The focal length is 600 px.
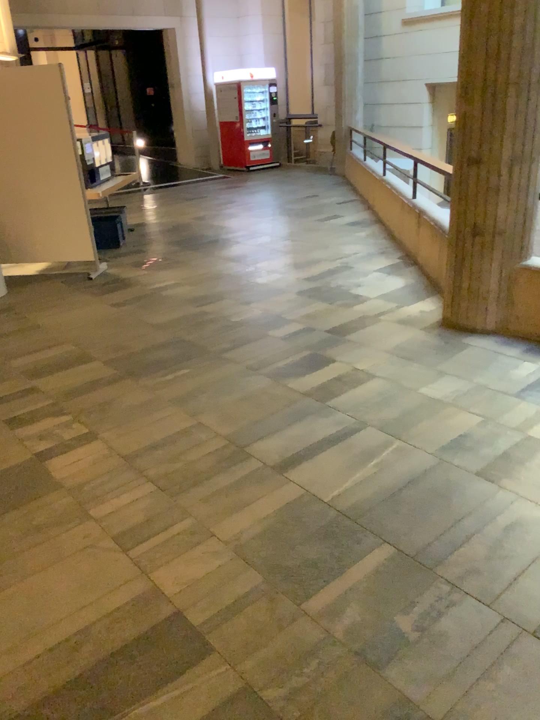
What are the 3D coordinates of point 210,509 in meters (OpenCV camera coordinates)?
(-0.24, 0.66, 2.51)

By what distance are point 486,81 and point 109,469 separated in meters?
3.03

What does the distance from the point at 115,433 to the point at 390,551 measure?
1.59 meters

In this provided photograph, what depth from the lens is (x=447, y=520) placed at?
7.71 ft

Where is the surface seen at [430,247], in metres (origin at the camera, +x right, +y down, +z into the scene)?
(1.27, -0.82, 4.71)

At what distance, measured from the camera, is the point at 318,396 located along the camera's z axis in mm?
3359

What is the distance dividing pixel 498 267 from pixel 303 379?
1457mm

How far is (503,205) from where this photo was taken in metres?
3.64

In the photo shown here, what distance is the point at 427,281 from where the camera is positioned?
4.95 metres

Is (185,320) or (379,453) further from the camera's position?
(185,320)

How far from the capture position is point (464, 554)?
2.17 m

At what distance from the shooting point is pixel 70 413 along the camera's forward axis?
11.0 ft

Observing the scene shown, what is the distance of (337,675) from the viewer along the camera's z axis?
1.76 meters

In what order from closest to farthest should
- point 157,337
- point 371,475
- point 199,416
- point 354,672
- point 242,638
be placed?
point 354,672, point 242,638, point 371,475, point 199,416, point 157,337

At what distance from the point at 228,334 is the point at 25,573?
7.76ft

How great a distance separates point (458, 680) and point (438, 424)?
145 cm

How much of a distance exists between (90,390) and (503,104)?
296 centimetres

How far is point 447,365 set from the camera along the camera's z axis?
11.9 ft

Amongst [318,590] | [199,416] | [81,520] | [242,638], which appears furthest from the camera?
[199,416]

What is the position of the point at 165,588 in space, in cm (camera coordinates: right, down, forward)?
(-36, 83, 211)

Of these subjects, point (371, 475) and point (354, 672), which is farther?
point (371, 475)

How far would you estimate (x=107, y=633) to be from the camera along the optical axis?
6.39ft

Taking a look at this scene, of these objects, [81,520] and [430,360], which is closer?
[81,520]
